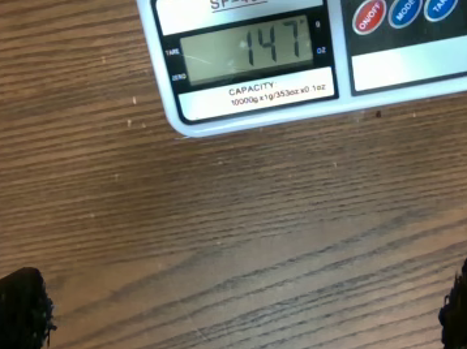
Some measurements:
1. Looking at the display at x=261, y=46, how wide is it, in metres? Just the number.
0.018
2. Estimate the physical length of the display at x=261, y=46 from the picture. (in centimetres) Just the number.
5.2
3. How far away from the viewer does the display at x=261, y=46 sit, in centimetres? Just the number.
17.3
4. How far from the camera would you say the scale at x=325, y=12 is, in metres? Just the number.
0.168
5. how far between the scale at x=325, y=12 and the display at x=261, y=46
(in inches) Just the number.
1.1
